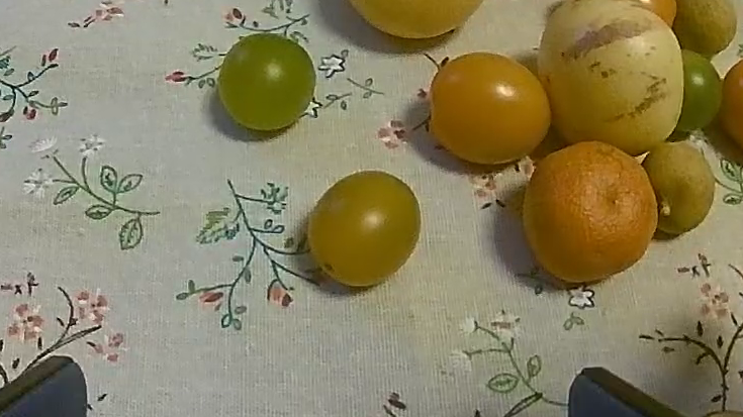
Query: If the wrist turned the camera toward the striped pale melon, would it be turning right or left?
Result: right
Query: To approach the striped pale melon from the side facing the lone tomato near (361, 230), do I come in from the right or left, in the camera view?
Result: left
